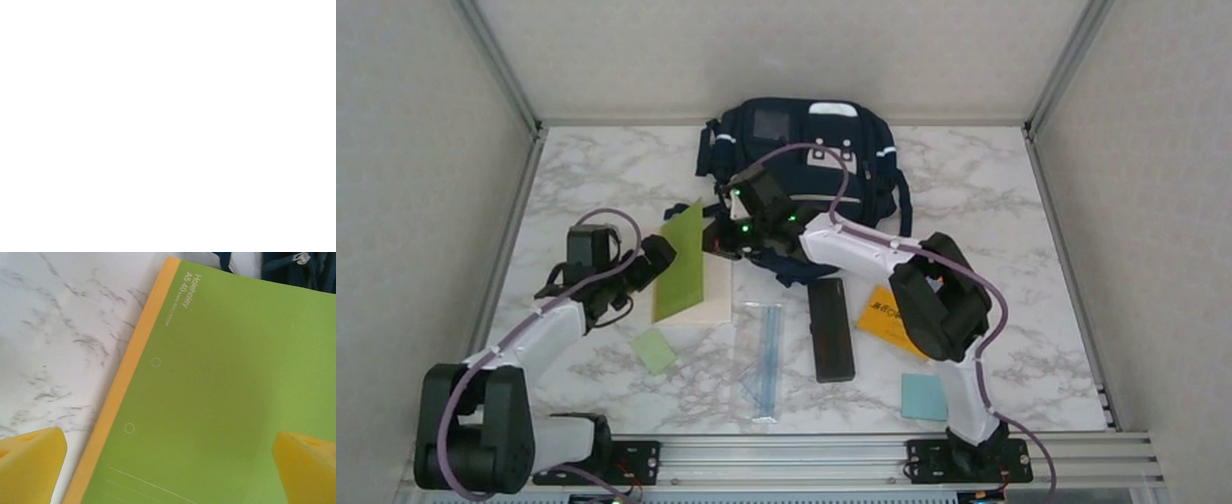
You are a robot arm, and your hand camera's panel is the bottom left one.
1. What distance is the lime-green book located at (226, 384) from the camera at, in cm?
12.7 centimetres
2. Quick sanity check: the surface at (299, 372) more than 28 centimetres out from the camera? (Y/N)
N
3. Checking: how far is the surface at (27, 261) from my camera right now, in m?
0.114 metres
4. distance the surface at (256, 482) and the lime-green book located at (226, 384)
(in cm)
6.0 centimetres
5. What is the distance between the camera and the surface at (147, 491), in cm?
12.0 centimetres
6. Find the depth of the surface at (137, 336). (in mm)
135 millimetres
